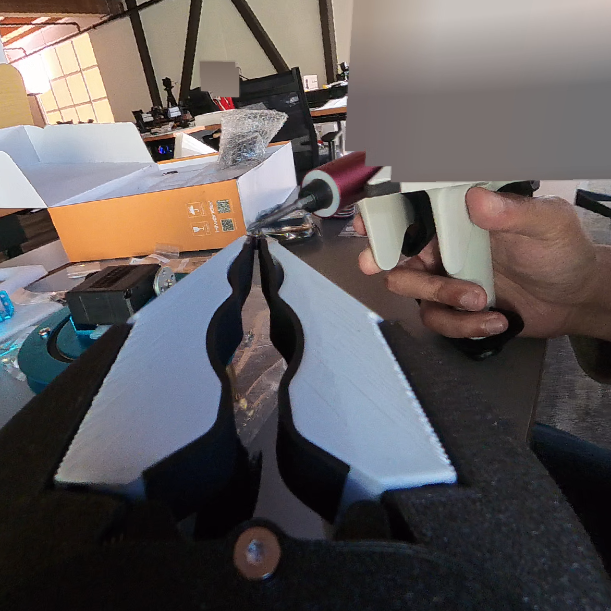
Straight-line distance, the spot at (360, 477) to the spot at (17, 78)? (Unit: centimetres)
roughly 158 cm
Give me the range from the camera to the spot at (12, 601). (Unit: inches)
roughly 2 in
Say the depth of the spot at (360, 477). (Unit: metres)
roughly 0.07 m
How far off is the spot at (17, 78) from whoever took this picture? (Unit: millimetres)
roughly 1154 mm
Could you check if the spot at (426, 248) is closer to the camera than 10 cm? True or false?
false
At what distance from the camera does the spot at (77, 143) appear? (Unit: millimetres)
roughly 829 mm
